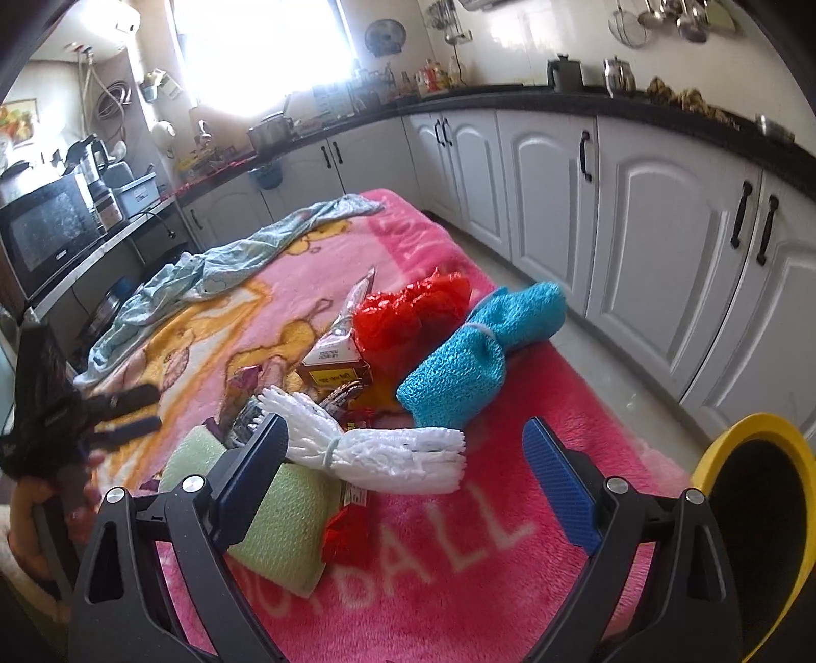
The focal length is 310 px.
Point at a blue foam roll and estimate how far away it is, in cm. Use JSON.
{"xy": [480, 352], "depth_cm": 20.1}
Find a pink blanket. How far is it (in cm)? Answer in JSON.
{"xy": [459, 571], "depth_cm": 13.3}
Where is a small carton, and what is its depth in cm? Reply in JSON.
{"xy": [337, 364], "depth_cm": 23.6}
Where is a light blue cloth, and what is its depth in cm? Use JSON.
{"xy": [220, 270], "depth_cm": 47.5}
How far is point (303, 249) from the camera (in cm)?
50.5
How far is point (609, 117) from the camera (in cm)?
42.7
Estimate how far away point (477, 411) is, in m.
0.19
